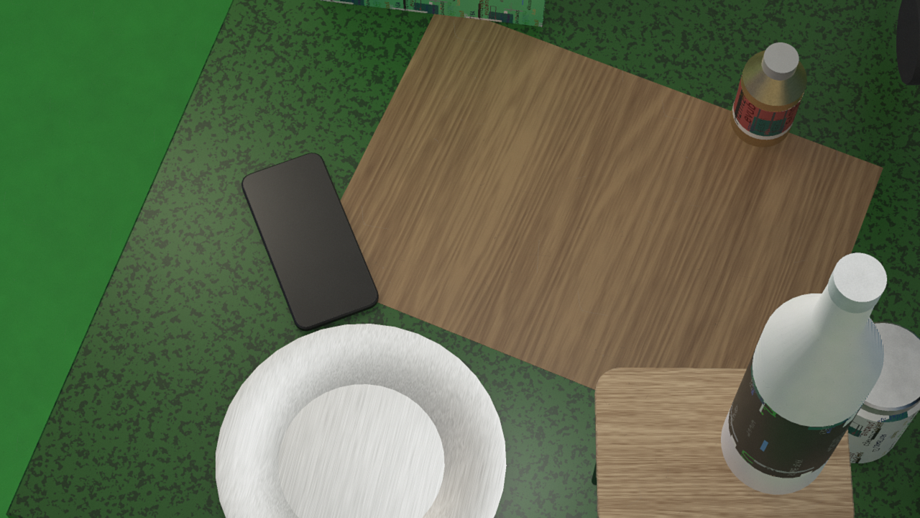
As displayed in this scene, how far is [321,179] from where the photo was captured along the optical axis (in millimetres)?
1663

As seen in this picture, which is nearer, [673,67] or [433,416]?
[433,416]

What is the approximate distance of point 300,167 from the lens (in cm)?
166.8

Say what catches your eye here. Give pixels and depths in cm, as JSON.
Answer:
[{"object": "phone", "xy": [310, 242], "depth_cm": 163.8}]

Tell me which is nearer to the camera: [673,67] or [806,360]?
[806,360]

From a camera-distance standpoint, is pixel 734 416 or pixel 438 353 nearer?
pixel 734 416

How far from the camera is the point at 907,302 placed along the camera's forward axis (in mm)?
1628

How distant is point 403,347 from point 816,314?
0.56 meters

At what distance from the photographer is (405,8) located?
1.74 m

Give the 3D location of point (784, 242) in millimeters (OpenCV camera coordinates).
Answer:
(287, -15, 1650)

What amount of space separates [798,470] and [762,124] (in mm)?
472

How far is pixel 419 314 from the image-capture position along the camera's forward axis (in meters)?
1.62

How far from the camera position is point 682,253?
1.65 meters

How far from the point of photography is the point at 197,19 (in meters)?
2.75

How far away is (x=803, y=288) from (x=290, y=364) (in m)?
0.45

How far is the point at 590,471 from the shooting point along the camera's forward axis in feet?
5.13

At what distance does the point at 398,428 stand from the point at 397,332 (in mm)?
83

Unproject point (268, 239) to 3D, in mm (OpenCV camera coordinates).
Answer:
(-169, -17, 1639)
